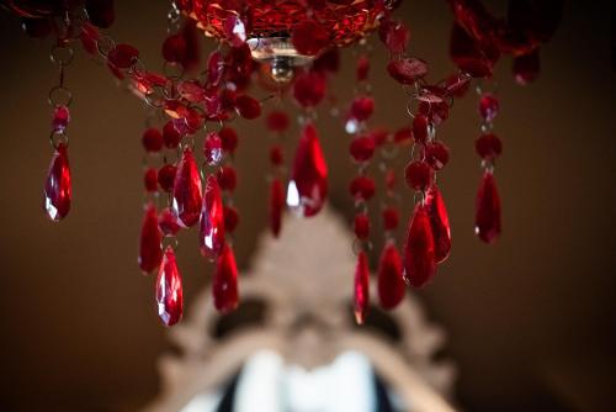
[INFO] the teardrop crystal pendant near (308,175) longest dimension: 4cm
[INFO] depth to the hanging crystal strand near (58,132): 59cm
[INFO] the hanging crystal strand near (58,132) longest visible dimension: 10cm
